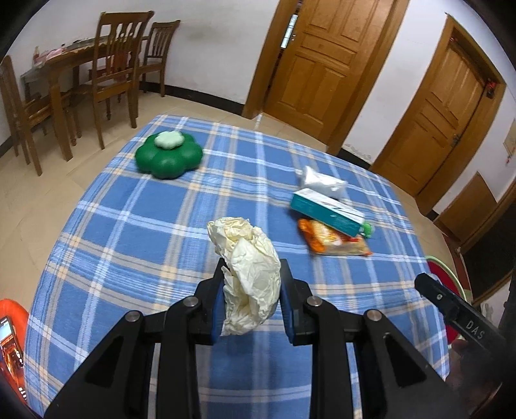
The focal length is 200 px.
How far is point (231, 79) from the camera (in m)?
1.54
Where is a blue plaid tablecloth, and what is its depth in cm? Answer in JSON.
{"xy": [145, 232], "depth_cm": 17.9}
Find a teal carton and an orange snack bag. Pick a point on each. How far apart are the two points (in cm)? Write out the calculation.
Teal carton: at (326, 211), depth ≈ 21.3 cm
Orange snack bag: at (332, 240), depth ≈ 20.8 cm
Offset across the image ≈ 3.3 cm
Depth offset = 21.3 - 20.8 = 0.5 cm
Straight-line distance = √(offset across the image² + depth offset²) = √(3.3² + 0.5²) = 3.3 cm
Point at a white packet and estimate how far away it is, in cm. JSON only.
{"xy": [322, 182], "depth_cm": 27.9}
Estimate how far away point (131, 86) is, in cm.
97.5
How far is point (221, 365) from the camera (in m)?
0.12
